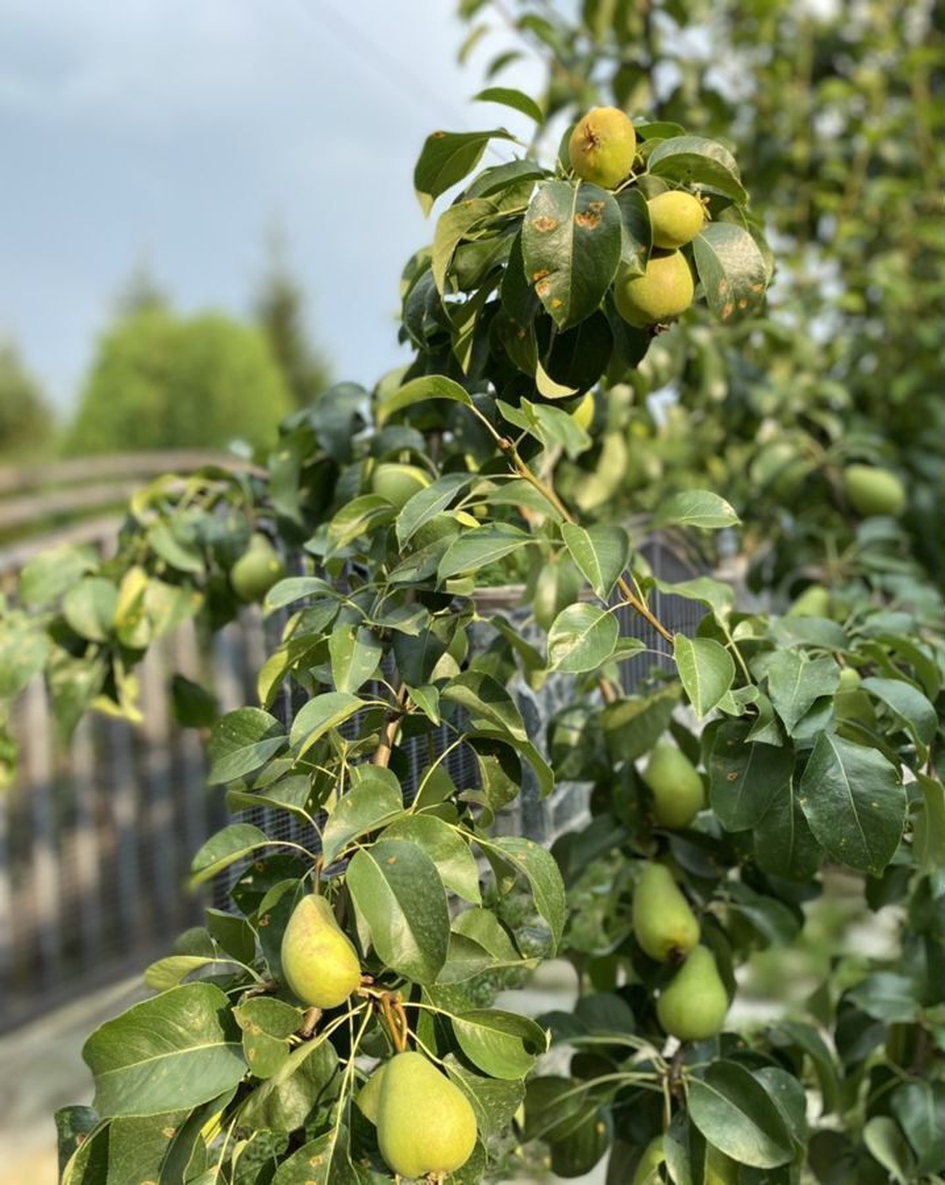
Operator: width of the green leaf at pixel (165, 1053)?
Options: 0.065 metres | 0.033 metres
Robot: 0.065 metres
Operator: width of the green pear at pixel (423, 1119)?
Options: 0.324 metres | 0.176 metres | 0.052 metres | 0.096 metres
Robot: 0.052 metres
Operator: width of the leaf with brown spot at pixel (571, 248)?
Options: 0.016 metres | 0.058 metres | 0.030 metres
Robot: 0.058 metres
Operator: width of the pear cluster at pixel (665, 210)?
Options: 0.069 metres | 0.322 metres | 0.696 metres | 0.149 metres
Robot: 0.069 metres
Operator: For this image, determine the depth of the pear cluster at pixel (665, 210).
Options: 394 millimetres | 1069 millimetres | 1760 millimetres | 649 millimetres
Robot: 1069 millimetres
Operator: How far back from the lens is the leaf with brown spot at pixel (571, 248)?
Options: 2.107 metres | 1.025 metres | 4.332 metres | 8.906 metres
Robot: 1.025 metres
